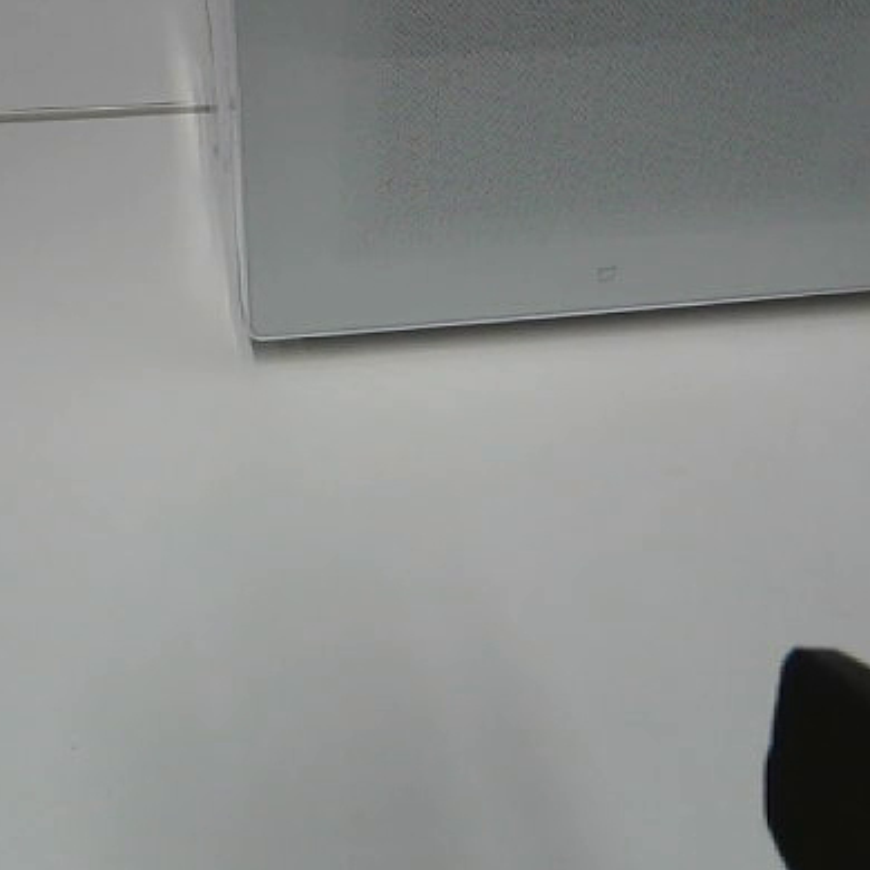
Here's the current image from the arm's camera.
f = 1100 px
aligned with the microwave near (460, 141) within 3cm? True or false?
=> False.
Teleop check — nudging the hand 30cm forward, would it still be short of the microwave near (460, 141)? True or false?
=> True.
